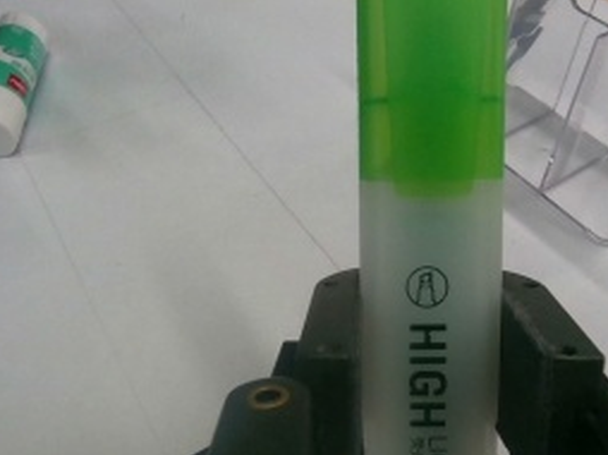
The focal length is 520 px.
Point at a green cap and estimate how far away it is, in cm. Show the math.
Pixel: (432, 39)
Edge pixels: (360, 96), (503, 96)
Span in the image = 503 − 360 = 143 px
Actual span ≈ 2.2 cm
Depth = focal length × actual span ÷ span in the image = 520 × 2.2 ÷ 143 = 8.0 cm
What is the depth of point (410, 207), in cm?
8.0
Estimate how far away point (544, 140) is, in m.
0.235
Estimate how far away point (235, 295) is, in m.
0.213
